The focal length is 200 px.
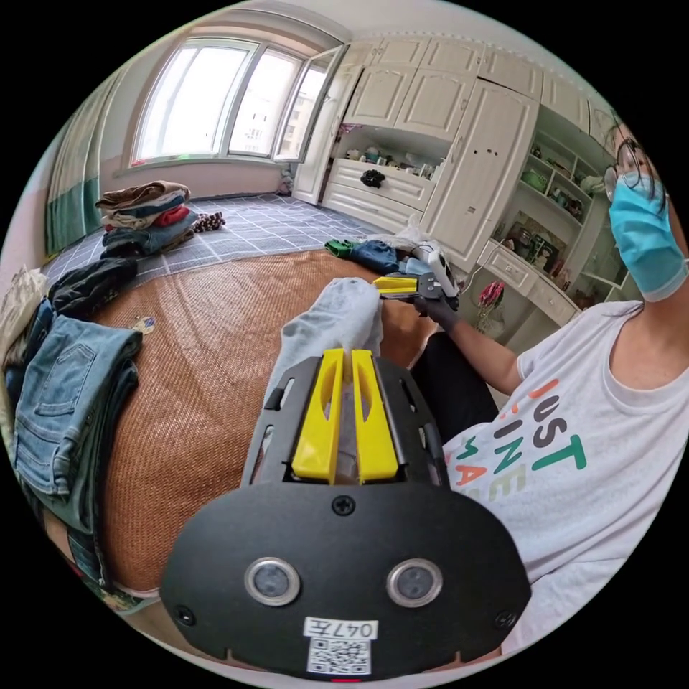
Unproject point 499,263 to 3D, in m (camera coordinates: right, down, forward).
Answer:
(1.448, -0.826, 1.489)

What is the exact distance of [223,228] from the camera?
115.9 centimetres

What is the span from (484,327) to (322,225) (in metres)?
2.27

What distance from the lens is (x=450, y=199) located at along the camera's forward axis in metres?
1.48

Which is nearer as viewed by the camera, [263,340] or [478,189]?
[263,340]

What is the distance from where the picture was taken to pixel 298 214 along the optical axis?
77.44 inches

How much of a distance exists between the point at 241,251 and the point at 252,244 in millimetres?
169

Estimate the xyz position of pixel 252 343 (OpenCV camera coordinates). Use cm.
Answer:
(-25.5, -1.8, 51.3)

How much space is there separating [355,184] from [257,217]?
126.6 centimetres

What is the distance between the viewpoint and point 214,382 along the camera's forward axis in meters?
0.39

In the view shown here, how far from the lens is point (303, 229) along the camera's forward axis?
1.55 metres

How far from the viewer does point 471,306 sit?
6.497ft

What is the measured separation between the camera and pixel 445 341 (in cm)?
75.6

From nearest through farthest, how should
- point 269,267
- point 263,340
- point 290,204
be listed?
point 263,340
point 269,267
point 290,204

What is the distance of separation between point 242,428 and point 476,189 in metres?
2.37

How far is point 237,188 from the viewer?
6.611 ft

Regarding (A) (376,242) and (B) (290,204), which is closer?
(A) (376,242)

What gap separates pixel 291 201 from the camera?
7.673 feet

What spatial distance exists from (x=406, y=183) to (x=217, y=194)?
2.38 m

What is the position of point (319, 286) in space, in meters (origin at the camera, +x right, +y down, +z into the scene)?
(-0.122, -0.282, 0.872)

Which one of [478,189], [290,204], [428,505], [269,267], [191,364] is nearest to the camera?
[428,505]

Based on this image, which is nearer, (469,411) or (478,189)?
(469,411)

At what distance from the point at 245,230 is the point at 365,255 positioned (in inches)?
35.82
